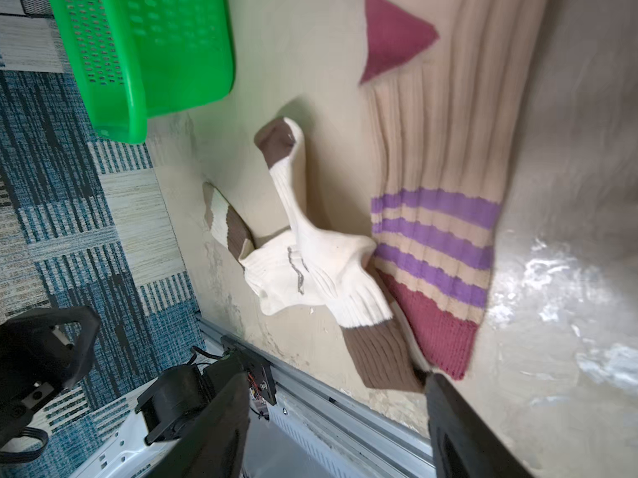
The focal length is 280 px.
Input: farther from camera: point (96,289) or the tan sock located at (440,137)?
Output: Point (96,289)
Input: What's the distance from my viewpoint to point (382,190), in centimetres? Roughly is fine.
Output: Approximately 17 centimetres
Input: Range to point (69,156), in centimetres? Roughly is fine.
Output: Approximately 65 centimetres
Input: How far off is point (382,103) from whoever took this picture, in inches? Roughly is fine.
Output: Approximately 6 inches
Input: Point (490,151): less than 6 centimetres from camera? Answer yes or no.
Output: No
